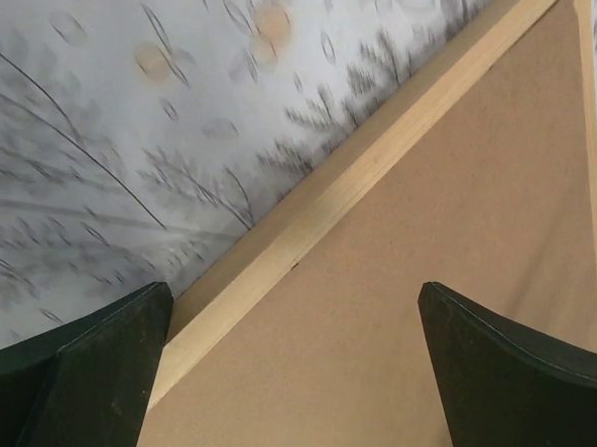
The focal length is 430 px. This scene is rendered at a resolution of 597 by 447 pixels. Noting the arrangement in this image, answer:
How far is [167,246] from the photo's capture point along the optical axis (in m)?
0.148

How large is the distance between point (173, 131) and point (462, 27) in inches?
5.47

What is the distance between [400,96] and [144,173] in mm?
107

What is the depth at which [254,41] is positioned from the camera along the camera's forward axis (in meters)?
0.142

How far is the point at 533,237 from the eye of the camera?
0.285m

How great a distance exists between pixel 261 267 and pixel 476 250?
0.479 ft

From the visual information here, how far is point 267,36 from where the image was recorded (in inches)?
5.69

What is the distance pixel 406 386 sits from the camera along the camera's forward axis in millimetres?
251

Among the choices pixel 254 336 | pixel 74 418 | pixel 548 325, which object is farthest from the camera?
pixel 548 325

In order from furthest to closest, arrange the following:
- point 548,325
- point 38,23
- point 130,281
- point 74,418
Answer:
point 548,325
point 130,281
point 38,23
point 74,418

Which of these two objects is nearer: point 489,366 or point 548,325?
point 489,366

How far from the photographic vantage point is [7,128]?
4.44 inches

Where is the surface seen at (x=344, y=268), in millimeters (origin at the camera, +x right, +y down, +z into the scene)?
(20, 20, 189)

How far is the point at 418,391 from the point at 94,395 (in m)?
0.214

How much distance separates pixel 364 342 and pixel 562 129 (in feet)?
0.578

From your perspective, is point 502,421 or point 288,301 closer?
point 502,421

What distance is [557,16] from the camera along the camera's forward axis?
0.220m

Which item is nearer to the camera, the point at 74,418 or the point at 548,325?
the point at 74,418

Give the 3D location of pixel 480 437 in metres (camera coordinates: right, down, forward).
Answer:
(0.043, 0.050, 0.099)

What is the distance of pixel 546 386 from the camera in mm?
73

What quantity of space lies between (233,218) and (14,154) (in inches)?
2.74

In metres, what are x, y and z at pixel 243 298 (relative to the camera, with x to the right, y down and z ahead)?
(-0.020, 0.027, 0.157)

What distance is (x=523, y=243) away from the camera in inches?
10.97
